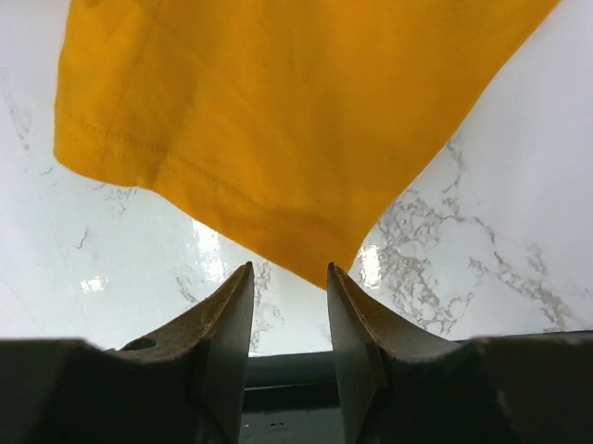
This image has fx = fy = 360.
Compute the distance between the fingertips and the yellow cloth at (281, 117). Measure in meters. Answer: 0.066
